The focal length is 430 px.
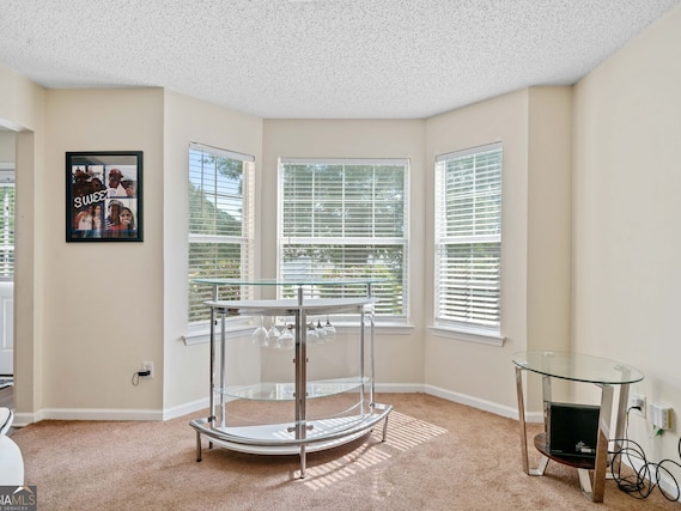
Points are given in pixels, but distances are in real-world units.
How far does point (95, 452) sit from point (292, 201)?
8.04 ft

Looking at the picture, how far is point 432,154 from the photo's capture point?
3.97m

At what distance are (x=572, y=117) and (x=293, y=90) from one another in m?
2.13

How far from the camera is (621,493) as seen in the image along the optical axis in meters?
2.28

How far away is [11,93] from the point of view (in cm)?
305

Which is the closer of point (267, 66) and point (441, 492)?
point (441, 492)

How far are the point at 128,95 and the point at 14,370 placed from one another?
89.0 inches

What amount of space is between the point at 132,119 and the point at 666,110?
11.6ft

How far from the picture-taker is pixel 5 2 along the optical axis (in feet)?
7.37

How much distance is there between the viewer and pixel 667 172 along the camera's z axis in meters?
2.34

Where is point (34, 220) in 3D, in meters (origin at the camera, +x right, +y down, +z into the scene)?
(-2.30, -0.26, 3.29)

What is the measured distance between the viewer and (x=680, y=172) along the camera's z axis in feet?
7.37

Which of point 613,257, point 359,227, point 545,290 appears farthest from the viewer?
point 359,227

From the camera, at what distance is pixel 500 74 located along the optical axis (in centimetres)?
308

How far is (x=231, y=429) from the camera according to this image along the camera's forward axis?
9.21ft

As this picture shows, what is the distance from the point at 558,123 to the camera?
10.8ft

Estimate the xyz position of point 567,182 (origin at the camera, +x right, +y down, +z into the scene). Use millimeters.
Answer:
(1721, -552, 3275)

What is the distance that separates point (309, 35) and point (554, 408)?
2568 millimetres

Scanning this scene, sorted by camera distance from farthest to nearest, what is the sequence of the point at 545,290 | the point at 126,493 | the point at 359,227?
1. the point at 359,227
2. the point at 545,290
3. the point at 126,493

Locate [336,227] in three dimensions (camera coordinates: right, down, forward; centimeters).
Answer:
(-3, -26, 407)

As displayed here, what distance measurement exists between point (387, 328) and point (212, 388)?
179 cm

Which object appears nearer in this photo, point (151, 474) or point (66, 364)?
point (151, 474)
